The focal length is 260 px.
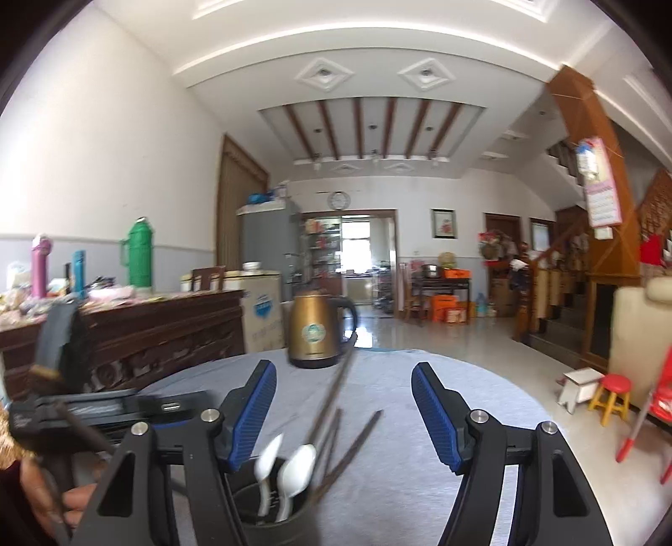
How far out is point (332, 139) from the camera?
3218 mm

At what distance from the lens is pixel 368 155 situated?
12.248 feet

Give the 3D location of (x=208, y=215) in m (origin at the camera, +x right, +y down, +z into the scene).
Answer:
(-1.353, -0.831, 2.316)

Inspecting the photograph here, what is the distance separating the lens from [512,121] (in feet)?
6.851

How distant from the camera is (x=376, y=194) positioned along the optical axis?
4.573 meters

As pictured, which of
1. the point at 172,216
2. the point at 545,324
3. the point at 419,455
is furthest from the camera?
the point at 545,324

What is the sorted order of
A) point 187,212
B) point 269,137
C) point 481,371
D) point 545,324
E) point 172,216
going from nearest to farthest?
point 481,371, point 172,216, point 187,212, point 545,324, point 269,137

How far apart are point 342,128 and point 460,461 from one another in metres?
3.663

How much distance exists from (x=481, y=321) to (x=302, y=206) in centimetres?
388.5

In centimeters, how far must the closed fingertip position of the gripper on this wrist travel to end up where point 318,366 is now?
57.0

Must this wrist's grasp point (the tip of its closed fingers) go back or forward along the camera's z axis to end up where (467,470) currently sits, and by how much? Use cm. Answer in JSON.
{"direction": "back", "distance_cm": 7.0}

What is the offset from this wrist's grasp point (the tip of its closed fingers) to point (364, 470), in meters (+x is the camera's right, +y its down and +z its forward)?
(0.029, 0.188, 0.148)

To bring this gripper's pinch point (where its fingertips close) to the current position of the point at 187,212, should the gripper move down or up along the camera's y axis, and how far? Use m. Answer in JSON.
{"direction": "up", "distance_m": 0.797}

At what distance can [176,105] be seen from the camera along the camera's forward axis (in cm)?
144.4

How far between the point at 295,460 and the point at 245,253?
125.59 inches

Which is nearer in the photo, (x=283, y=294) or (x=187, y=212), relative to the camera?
(x=187, y=212)

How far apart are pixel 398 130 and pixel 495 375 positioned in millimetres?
3469

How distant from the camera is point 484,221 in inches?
173.31

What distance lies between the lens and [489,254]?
4.423 m

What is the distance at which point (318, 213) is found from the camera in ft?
15.438

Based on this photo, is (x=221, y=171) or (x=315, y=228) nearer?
(x=221, y=171)

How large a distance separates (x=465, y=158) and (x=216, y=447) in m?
4.653

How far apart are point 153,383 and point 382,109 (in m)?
3.255

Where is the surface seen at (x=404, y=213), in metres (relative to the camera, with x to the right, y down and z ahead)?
(1.190, -1.536, 4.565)

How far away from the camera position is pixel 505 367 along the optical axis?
1.946 meters

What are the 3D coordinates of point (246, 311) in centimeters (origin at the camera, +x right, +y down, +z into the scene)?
(-72.3, 11.8, 189.9)

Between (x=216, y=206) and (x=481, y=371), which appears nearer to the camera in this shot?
(x=481, y=371)
